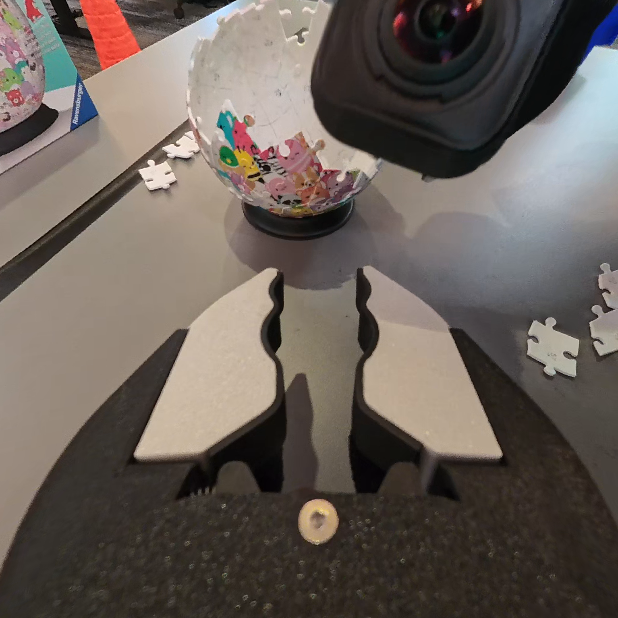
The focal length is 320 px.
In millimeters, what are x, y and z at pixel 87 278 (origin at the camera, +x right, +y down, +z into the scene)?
(-146, -21, 222)

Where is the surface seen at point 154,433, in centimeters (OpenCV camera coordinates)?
(-3.1, 2.5, 6.8)

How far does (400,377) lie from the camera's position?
0.078 meters

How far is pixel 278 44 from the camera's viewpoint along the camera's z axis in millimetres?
216

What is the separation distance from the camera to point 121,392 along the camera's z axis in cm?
7.7

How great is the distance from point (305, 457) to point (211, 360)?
0.328 feet

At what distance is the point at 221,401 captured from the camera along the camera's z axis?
0.243 feet

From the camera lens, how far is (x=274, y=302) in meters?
0.106

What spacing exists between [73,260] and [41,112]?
0.551 ft

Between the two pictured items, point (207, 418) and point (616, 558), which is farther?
point (207, 418)

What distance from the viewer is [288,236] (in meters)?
0.237

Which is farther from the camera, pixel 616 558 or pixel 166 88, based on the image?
pixel 166 88

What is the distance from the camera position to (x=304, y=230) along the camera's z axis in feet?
0.782

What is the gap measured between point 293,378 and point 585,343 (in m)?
0.180

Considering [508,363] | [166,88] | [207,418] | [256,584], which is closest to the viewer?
[256,584]

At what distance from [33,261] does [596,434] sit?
0.358 m

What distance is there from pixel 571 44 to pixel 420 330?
9.2cm

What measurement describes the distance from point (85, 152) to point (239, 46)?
18.7 cm

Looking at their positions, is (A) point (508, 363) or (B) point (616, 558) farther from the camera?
(A) point (508, 363)

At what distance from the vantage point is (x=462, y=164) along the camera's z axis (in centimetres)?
6.6

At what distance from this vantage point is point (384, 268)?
0.741 feet

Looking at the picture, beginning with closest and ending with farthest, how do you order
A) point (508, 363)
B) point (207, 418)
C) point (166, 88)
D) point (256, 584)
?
point (256, 584) → point (207, 418) → point (508, 363) → point (166, 88)

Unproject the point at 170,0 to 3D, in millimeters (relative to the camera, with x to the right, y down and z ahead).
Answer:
(-1103, -2483, 2551)
